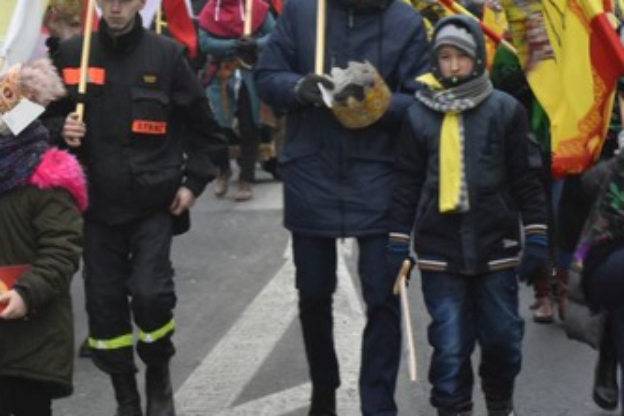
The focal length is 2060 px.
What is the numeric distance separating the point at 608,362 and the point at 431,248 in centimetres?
131

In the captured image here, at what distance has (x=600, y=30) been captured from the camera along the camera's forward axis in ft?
17.4

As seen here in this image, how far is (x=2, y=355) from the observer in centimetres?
687

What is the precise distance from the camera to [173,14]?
42.2 ft

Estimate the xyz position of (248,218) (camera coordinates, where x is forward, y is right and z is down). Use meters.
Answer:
(16.60, -0.51, 0.08)

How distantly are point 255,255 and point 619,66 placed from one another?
9089mm

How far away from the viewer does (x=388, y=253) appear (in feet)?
26.5

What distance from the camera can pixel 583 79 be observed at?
561 centimetres

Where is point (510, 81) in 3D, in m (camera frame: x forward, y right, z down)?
(10.37, 1.00, -0.64)

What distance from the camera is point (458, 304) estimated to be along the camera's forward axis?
808 cm

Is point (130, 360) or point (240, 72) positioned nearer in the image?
point (130, 360)

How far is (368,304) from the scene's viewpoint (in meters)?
8.17

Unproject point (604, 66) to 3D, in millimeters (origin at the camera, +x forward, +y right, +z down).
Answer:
(5445, 770, -373)

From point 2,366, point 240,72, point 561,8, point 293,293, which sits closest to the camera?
point 561,8

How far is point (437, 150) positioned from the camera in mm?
7946

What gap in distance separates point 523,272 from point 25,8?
415 centimetres

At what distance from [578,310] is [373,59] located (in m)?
1.31

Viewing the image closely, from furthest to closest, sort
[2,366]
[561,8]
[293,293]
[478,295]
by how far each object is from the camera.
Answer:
[293,293]
[478,295]
[2,366]
[561,8]

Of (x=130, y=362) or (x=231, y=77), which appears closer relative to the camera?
(x=130, y=362)

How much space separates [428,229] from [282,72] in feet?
3.06

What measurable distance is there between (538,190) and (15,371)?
2.32 m

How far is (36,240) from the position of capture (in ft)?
22.7

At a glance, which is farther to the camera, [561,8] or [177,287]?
[177,287]
